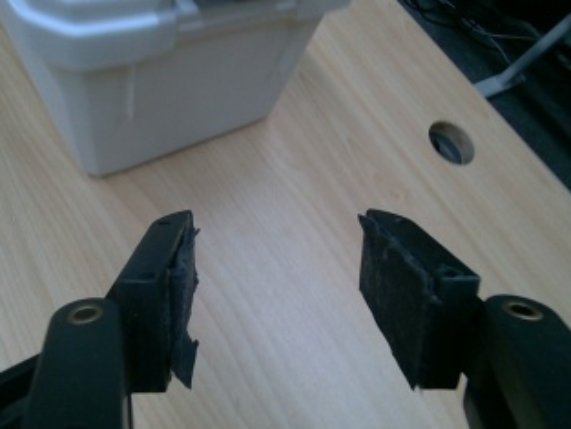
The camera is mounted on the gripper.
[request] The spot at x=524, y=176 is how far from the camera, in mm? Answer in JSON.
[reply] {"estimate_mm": 407}
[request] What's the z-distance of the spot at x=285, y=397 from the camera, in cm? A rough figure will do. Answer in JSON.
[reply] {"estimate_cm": 24}
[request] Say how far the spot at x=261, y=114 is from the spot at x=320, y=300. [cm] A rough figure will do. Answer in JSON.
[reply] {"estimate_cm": 15}
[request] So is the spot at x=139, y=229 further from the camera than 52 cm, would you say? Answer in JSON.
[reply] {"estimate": false}
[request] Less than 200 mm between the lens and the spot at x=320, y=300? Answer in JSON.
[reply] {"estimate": false}
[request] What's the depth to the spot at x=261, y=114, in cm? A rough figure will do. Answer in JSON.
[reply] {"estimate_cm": 31}
